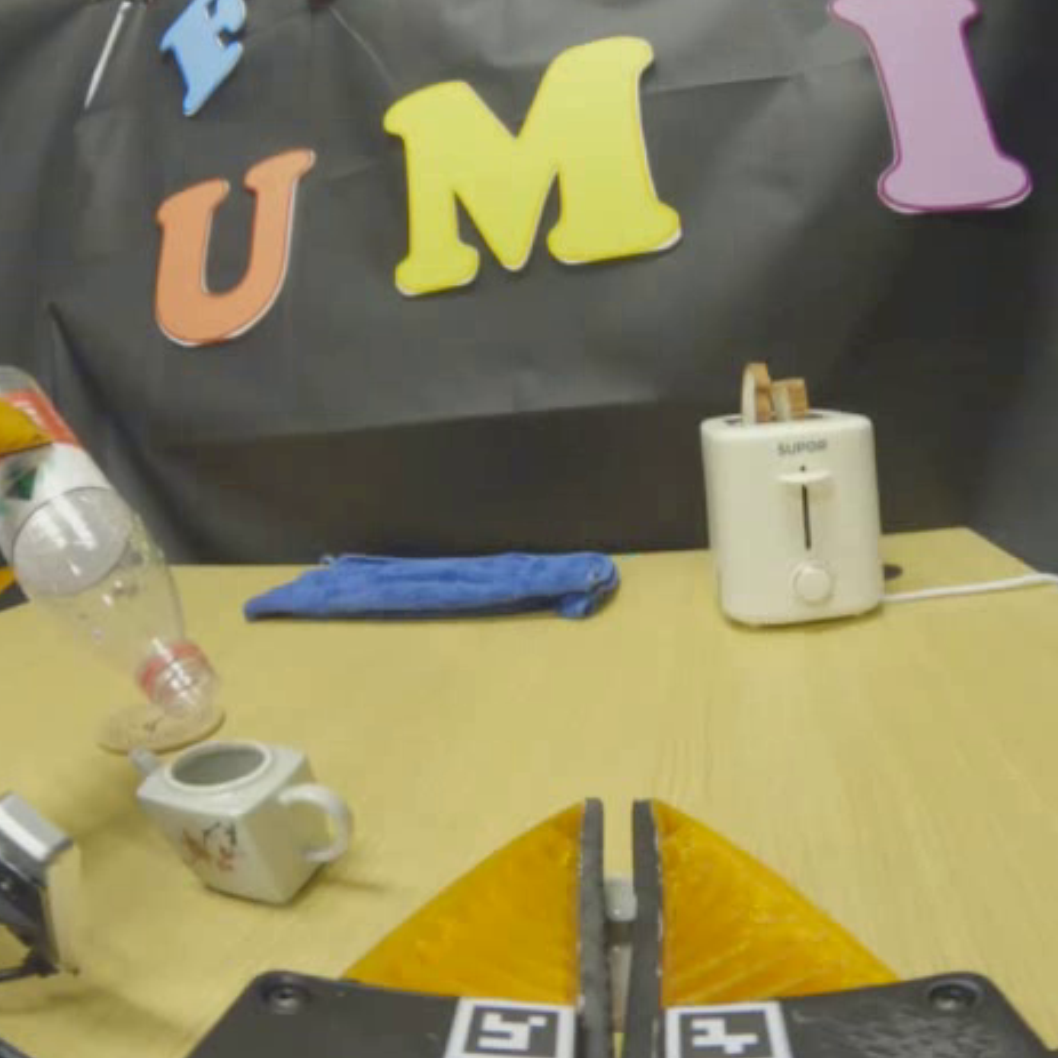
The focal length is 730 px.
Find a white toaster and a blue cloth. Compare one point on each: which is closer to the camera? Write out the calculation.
White toaster: at (789, 469), depth ≈ 49.5 cm
Blue cloth: at (362, 588), depth ≈ 65.1 cm
Compare the depths: 49.5 < 65.1
Closer to the camera: white toaster
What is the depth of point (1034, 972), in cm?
14.3
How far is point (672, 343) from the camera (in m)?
0.73
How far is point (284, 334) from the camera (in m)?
0.86
